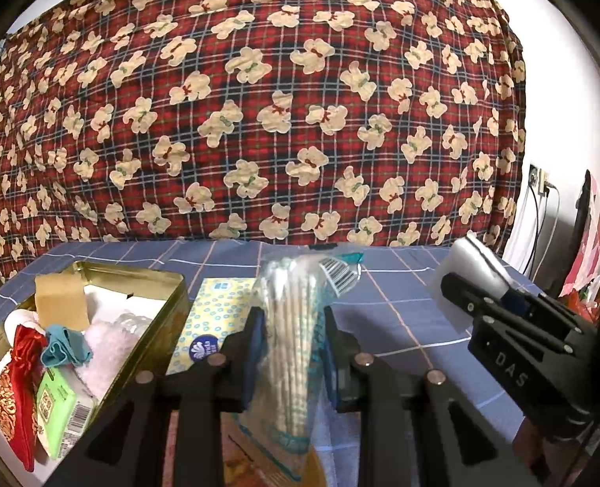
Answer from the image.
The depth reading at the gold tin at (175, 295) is 0.201 m.
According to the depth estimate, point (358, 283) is 0.350 m from the camera.
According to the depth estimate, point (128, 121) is 0.311 m from the camera.
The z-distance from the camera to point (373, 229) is 0.494 m.
